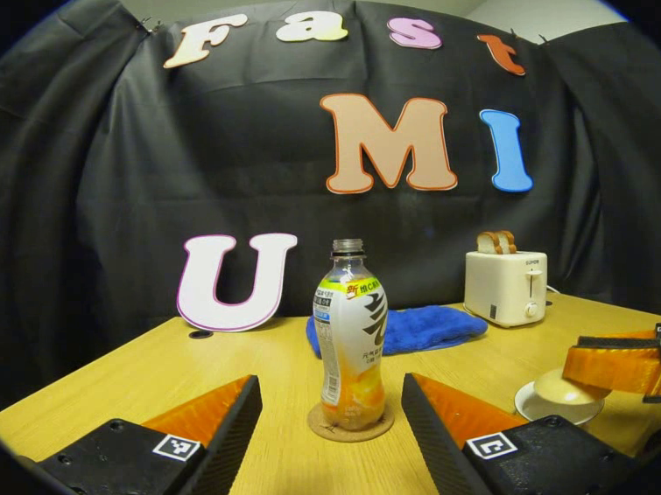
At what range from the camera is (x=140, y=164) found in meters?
0.597

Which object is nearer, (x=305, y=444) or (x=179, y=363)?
(x=305, y=444)

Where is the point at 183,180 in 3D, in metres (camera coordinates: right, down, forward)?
(-0.379, -0.199, 0.635)

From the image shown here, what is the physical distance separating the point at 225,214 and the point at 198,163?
0.576 feet

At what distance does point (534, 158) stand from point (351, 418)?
907mm

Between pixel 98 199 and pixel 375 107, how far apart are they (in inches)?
32.33

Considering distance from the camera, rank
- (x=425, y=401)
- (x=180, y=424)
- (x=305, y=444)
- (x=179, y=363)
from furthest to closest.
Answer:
(x=179, y=363) → (x=305, y=444) → (x=425, y=401) → (x=180, y=424)

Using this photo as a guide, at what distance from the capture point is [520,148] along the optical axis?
65.7cm

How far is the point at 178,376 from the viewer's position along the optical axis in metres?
0.315

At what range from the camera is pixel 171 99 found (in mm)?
608

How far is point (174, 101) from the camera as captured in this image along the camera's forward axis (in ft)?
2.005

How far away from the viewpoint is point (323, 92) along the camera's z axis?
2.192ft

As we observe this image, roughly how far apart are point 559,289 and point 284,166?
0.941 m

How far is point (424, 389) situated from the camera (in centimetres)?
11.5

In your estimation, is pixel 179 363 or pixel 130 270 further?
pixel 130 270

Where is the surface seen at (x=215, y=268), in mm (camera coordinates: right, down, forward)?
(-272, 54, 624)

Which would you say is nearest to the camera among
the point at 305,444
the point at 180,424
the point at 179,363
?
the point at 180,424

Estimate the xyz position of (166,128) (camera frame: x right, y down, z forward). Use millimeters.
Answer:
(-449, -375, 611)

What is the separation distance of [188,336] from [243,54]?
0.896 meters

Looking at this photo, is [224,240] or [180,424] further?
[224,240]

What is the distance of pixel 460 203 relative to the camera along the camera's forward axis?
0.687 metres

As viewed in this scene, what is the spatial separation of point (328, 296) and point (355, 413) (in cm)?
12.1

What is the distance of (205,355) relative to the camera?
16.00 inches
